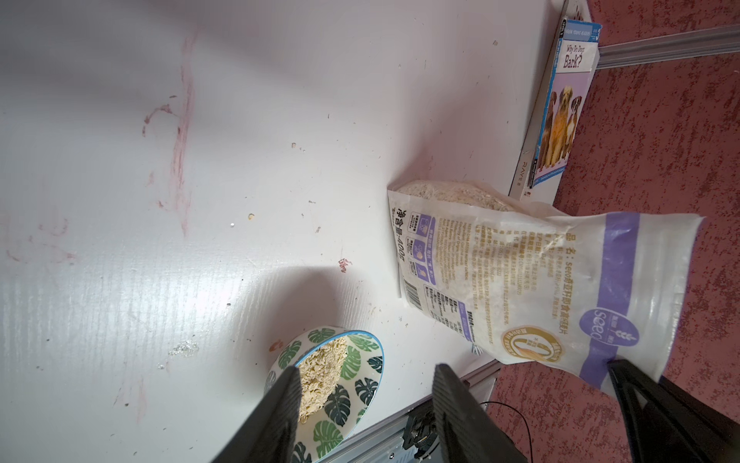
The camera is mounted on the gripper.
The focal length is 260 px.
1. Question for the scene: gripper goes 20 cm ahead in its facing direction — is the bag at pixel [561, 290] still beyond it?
No
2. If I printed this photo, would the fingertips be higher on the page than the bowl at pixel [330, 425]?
Yes
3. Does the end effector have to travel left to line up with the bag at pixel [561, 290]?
No
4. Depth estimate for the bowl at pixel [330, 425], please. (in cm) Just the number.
25
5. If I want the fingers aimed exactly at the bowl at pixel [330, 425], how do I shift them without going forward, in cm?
left: 4, then down: 18
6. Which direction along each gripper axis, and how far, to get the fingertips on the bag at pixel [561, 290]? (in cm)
right: 14, then down: 3, then forward: 8
